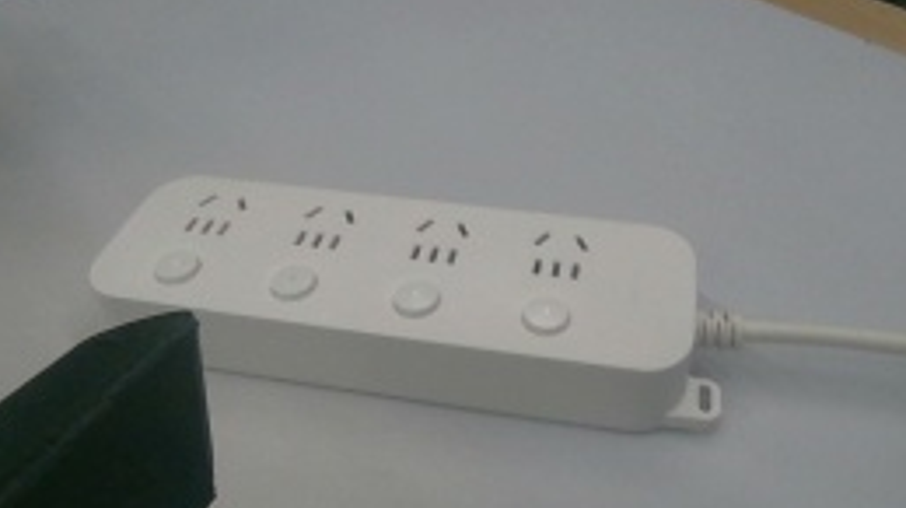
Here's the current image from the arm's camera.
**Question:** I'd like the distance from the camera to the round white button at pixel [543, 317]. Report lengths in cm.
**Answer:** 23.8 centimetres

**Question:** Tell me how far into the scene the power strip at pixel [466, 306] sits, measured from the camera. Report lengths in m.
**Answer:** 0.244 metres

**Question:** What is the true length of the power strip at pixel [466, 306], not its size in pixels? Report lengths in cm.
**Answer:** 20.2 centimetres

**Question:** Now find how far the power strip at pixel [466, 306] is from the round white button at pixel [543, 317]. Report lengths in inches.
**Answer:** 1.0 inches

